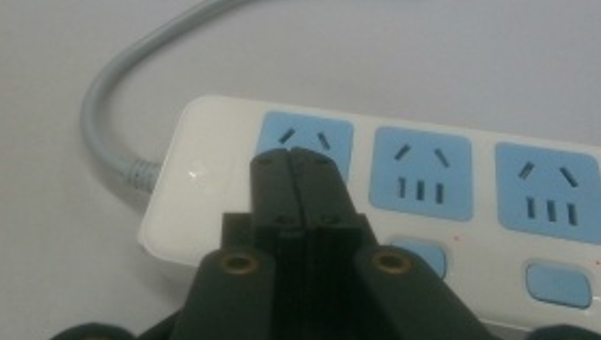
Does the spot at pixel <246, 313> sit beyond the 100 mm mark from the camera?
no
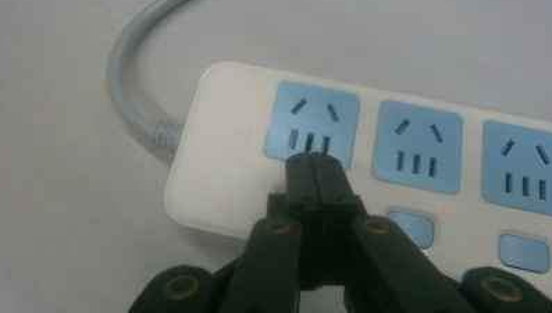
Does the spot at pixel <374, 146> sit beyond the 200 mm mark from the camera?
no
